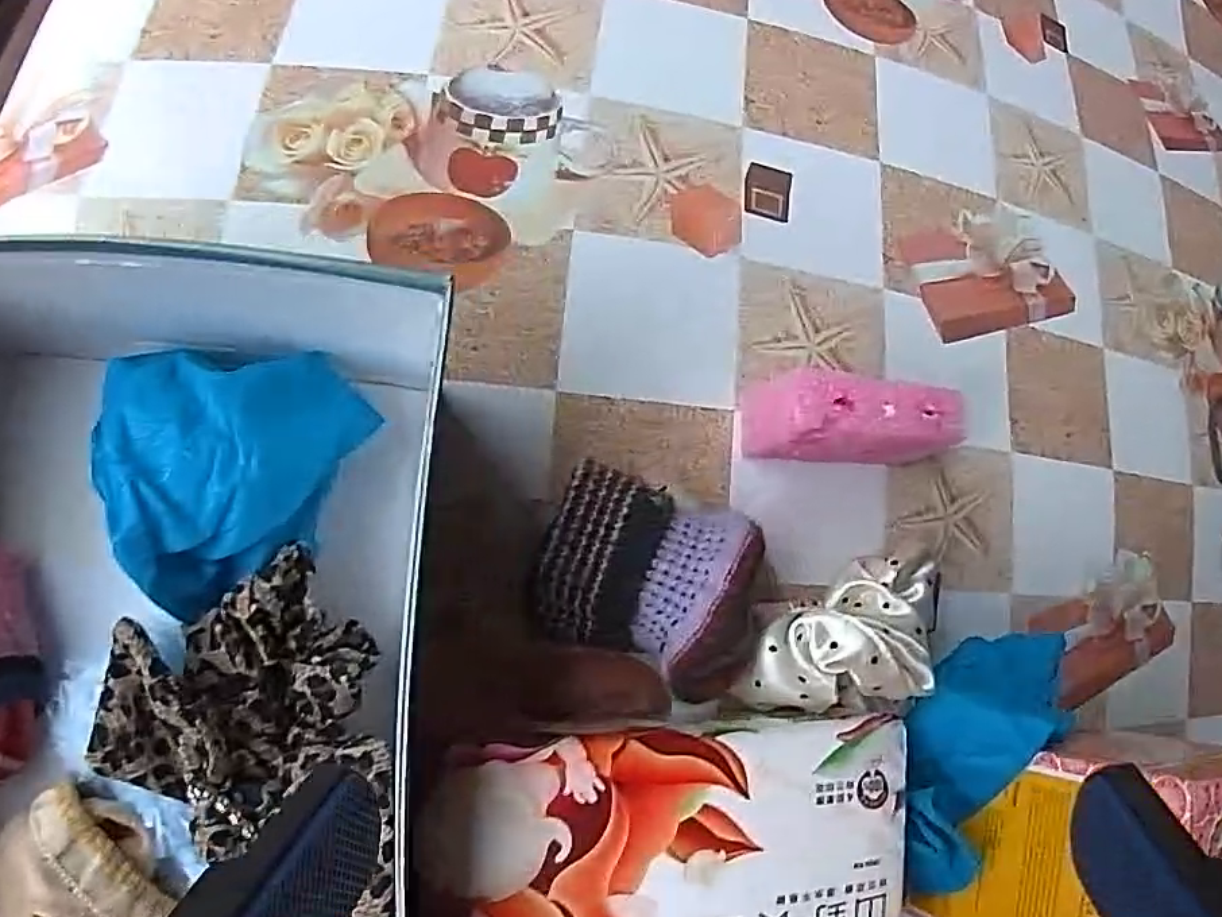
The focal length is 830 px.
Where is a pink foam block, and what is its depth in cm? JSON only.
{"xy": [815, 417], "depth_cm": 26.5}
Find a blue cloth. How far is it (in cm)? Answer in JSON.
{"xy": [216, 465], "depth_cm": 19.4}
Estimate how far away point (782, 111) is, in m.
0.324
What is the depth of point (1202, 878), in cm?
7.6
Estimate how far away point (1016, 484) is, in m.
0.349
